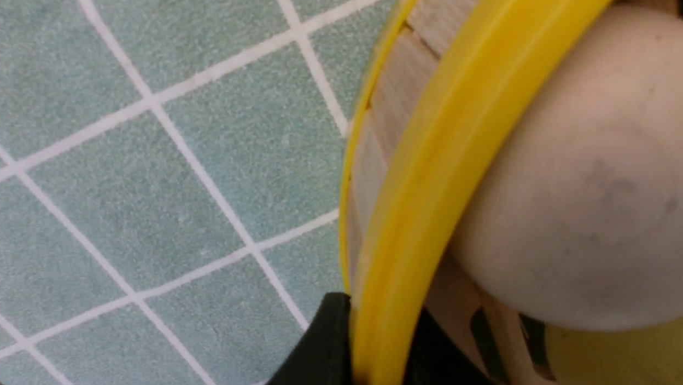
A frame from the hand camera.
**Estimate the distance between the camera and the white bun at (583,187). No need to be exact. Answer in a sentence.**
From the lens, the white bun at (583,187) is about 68mm away.

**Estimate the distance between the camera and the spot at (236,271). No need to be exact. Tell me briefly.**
From the lens, the spot at (236,271) is about 146mm away.

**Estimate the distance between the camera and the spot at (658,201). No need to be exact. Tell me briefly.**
From the lens, the spot at (658,201) is about 67mm away.

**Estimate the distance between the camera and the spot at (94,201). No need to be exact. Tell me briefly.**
From the lens, the spot at (94,201) is about 133mm away.

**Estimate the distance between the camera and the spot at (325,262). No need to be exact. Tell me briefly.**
From the lens, the spot at (325,262) is about 145mm away.

